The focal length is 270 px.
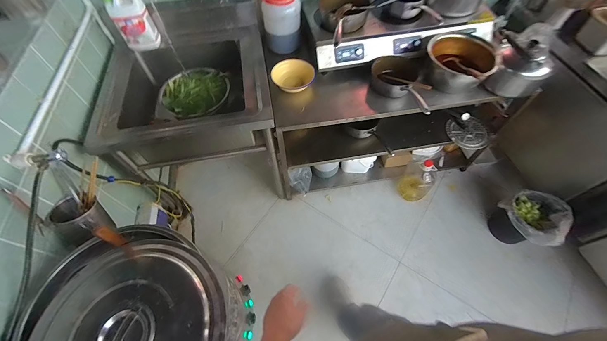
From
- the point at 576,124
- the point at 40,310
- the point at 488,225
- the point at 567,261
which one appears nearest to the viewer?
the point at 40,310

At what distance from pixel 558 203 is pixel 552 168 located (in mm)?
172

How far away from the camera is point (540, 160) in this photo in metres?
1.348

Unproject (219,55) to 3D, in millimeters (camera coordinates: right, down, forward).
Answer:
(-418, -574, 1349)

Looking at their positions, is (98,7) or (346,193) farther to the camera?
(346,193)

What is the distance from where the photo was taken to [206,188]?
1724 millimetres

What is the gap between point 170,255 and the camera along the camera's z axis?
742mm

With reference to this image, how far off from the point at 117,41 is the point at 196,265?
3.885 ft

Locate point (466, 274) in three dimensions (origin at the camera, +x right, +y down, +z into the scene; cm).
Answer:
(87.0, 55.5, 145.0)

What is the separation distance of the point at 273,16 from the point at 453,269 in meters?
1.564

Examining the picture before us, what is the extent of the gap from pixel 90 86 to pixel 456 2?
5.356 ft

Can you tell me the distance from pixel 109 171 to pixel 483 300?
1.824m

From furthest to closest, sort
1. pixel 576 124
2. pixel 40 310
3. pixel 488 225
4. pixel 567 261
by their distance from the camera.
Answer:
pixel 488 225 > pixel 567 261 > pixel 576 124 > pixel 40 310

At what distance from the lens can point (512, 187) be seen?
1.583m

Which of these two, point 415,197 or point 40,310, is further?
point 415,197

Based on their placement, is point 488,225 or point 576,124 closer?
point 576,124

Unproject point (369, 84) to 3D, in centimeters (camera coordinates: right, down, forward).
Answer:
(29.9, -38.6, 122.2)

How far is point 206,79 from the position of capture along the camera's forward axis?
132.0 centimetres

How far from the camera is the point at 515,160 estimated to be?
1.473 m

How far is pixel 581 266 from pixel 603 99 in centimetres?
74.3

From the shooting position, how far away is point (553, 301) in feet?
4.105

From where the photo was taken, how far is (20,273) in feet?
2.374

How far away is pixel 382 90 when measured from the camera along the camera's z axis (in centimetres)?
120.8
